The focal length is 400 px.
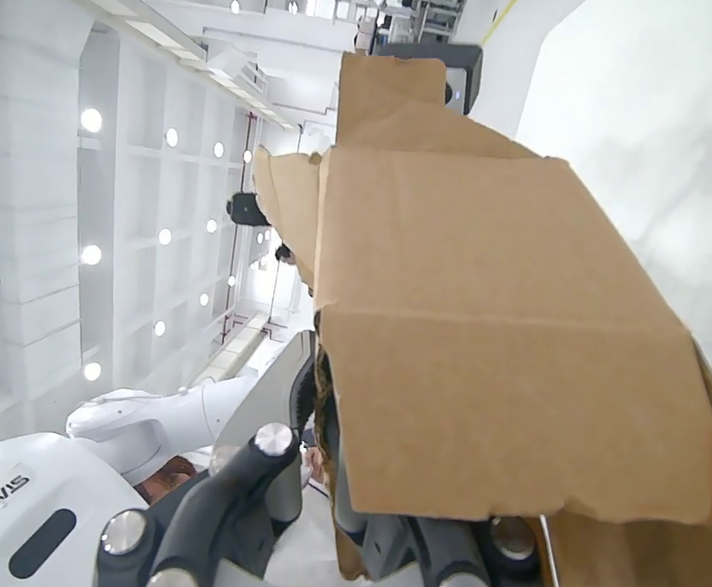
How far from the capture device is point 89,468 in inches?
14.86

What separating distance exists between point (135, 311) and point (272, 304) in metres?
2.362

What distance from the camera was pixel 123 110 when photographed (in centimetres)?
442.3

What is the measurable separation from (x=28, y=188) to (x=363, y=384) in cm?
493.9

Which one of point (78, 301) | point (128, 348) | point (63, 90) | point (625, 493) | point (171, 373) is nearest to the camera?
point (625, 493)

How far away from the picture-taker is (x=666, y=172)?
0.975 feet

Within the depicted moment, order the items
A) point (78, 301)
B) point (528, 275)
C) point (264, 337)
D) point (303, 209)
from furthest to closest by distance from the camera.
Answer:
point (264, 337)
point (78, 301)
point (303, 209)
point (528, 275)

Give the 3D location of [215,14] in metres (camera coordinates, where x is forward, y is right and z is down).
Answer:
(4.475, -1.591, -3.165)

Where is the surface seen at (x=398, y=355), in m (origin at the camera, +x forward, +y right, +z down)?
(0.071, 0.008, 0.011)

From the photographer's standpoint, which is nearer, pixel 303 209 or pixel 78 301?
pixel 303 209

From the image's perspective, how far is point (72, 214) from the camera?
4142 millimetres

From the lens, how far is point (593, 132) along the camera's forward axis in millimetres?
409

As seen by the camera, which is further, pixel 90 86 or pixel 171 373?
pixel 171 373

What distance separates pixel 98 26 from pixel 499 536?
5.760 meters

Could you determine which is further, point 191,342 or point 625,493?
point 191,342

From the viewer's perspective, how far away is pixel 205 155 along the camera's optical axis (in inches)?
234.96

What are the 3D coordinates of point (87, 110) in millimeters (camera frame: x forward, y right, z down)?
(4212, -2949, -2024)

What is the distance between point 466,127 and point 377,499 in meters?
0.113

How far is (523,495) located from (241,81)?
6.088 m

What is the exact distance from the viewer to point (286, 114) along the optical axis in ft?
21.674

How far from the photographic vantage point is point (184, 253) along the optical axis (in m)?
5.804

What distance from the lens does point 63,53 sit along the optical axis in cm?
379.0

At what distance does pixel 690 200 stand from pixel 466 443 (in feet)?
1.011
